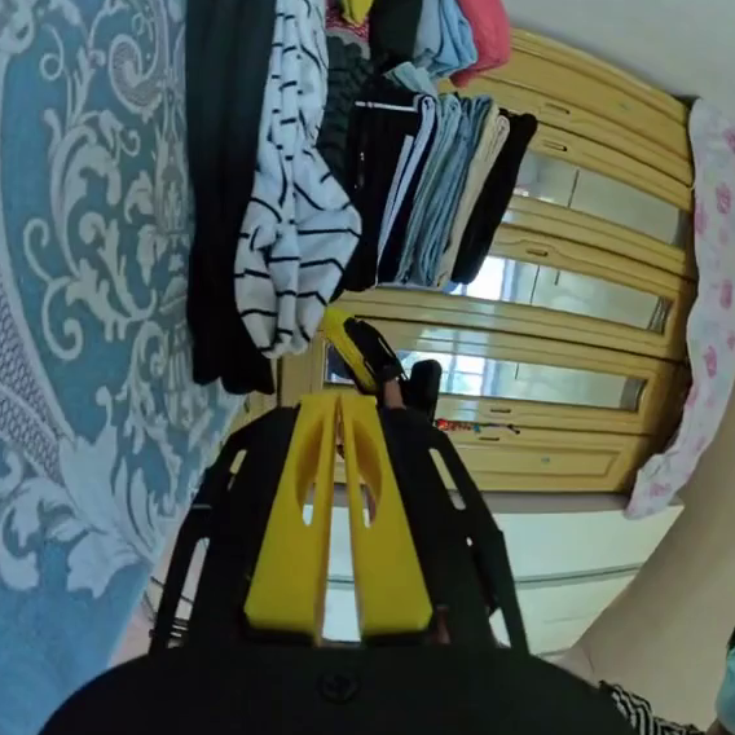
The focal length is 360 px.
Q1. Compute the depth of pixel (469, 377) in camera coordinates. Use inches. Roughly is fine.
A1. 60

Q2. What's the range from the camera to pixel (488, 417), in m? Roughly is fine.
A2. 1.55

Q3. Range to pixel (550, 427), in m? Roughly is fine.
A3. 1.57

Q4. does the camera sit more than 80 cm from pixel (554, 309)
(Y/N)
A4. Y.

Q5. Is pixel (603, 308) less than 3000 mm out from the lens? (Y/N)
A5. Y.

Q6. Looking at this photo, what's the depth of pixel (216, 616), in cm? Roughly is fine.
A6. 5

